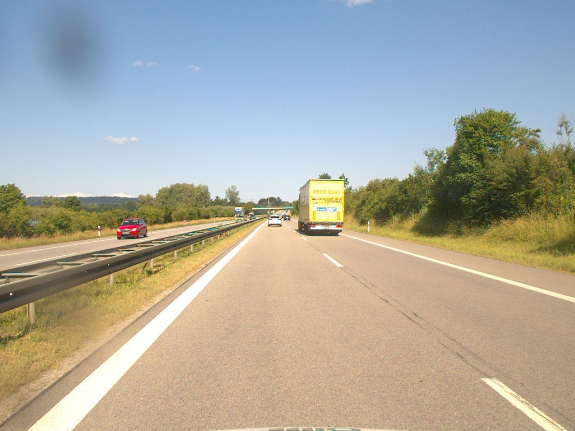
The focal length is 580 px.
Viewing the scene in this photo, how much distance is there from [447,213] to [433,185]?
2.41 metres

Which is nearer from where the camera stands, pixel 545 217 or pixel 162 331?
pixel 162 331

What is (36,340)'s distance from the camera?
6.67 m

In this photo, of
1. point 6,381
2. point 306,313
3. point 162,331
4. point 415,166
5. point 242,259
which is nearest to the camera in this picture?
point 6,381

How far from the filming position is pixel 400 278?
14.0 meters

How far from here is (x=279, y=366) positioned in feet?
19.2

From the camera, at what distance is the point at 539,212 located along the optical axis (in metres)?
29.0

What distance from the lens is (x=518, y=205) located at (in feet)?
104

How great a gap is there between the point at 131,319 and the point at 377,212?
6216 centimetres

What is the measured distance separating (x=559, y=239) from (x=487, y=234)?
7.36m

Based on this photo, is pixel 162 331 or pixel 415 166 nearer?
pixel 162 331

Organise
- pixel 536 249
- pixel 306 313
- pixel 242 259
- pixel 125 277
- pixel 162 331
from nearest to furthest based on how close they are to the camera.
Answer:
pixel 162 331 → pixel 306 313 → pixel 125 277 → pixel 242 259 → pixel 536 249

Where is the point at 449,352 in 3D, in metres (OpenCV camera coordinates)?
(1.84, 1.48, 6.59)

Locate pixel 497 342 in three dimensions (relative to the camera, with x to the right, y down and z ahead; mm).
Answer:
(2574, 1475, 7124)

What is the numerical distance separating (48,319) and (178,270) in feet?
24.6

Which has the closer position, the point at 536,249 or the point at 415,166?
the point at 536,249

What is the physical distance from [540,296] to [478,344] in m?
4.82

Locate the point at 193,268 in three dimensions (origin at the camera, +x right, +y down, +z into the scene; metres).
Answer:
(-2.62, 1.39, 16.11)

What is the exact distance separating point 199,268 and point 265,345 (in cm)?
970

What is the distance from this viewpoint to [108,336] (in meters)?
7.25

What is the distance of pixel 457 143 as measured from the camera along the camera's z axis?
1443 inches

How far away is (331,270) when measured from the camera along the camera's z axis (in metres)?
15.8

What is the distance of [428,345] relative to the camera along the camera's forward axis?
22.3 feet
